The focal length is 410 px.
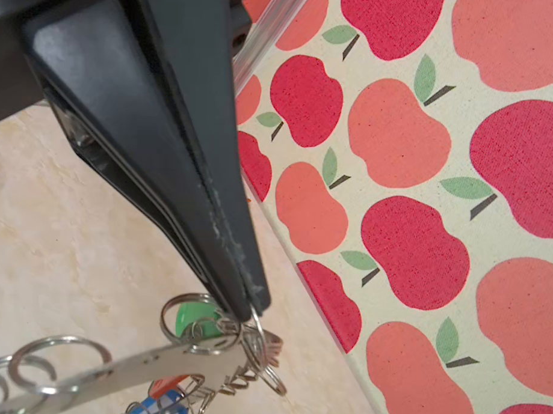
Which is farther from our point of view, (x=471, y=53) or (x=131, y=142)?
(x=471, y=53)

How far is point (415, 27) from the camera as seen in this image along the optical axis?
75.7cm

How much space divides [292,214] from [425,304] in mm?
287

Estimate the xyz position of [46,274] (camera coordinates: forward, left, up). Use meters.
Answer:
(0.478, 0.304, -0.084)

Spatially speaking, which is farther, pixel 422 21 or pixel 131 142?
pixel 422 21

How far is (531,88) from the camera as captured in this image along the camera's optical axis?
0.678 meters

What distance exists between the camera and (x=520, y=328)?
689mm

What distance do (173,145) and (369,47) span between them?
77.2cm

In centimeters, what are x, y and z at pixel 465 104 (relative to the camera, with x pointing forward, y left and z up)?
(72.1, -26.6, 14.2)

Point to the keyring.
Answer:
[79, 378]

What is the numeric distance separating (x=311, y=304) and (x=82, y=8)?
0.775 m

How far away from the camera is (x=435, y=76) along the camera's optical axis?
74.2 cm

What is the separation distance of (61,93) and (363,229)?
30.03 inches

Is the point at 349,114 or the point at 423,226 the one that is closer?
the point at 423,226

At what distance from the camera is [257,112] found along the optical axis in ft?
3.106

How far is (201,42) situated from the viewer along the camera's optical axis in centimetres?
8.9

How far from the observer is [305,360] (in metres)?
0.718

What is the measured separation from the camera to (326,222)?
33.71 inches
